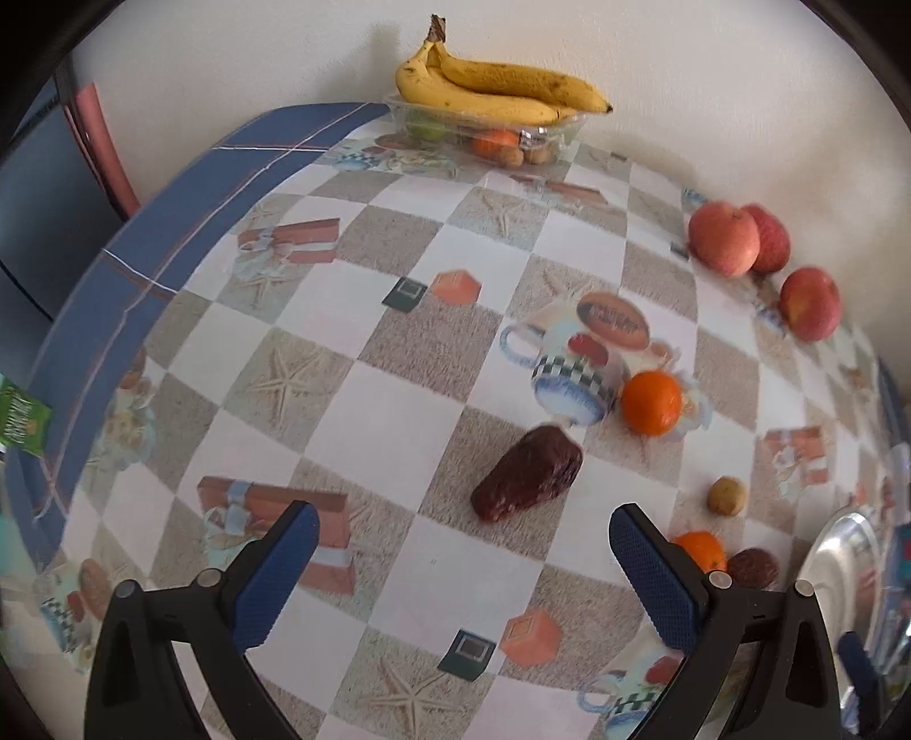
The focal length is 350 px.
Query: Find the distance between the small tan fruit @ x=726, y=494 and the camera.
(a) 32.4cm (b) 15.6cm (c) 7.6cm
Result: b
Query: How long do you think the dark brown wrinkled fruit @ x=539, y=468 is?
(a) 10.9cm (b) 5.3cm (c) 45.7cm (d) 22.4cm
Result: b
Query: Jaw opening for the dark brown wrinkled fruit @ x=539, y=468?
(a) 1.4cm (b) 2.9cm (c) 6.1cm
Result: b
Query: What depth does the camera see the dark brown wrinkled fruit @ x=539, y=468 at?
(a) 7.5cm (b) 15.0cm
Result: b
